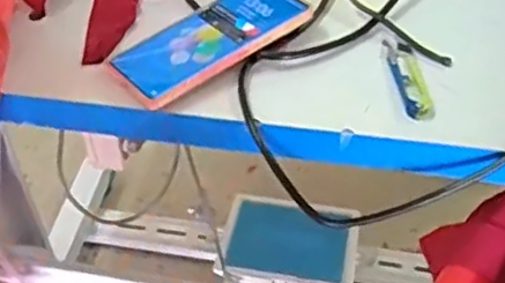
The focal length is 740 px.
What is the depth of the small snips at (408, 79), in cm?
58.6
